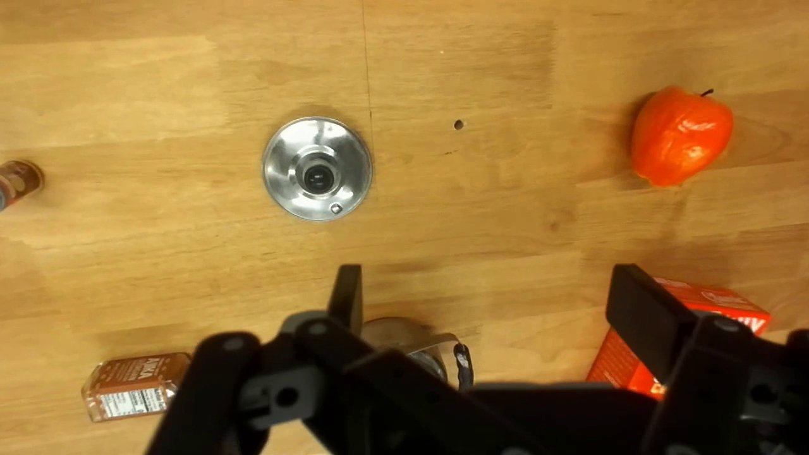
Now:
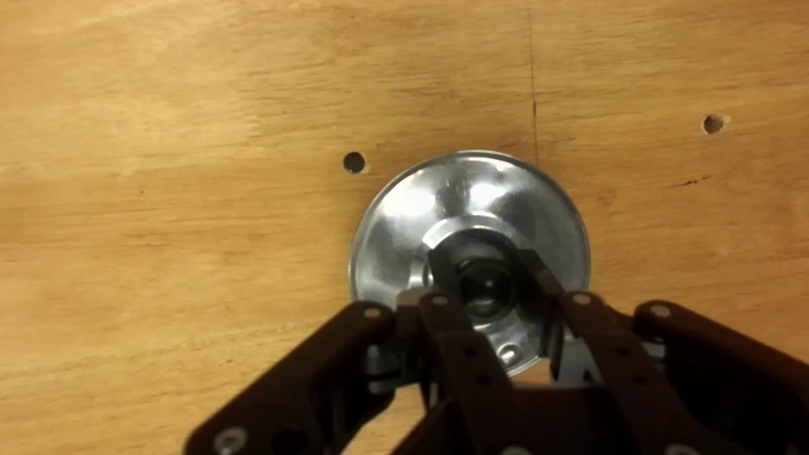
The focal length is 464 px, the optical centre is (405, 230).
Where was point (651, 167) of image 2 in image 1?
[429, 145]
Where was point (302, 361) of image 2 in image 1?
on the gripper
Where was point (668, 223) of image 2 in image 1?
[437, 172]
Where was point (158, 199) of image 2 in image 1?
[177, 153]
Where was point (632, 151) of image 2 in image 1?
[419, 137]
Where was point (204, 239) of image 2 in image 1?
[202, 174]
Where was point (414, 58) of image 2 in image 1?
[309, 87]
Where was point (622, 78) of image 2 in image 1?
[413, 101]
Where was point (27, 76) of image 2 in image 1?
[105, 88]
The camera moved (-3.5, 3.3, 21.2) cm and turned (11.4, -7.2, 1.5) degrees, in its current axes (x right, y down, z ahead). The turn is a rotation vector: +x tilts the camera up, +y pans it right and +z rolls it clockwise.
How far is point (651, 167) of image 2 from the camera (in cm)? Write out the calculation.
In image 1: (429, 145)
Lens distortion: small
Corrected for the turn = (429, 145) rotated by (-11.4, 7.2, -1.5) degrees = (486, 236)
Shift in x = 486 - 651 = -165 px
Pixels from centre = 486 - 405 = 81 px
Depth = (focal length · move right - pixels from centre · move ahead) / shift = (464 · (-3.5) - 81 · 21.2) / (-165) = (-1624 - 1717.2) / (-165) = -3341.2 / (-165) = 20.2 cm
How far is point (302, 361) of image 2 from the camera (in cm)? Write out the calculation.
In image 1: it moves with the camera, so can't triangulate
Estimated depth ≈ 10.0 cm
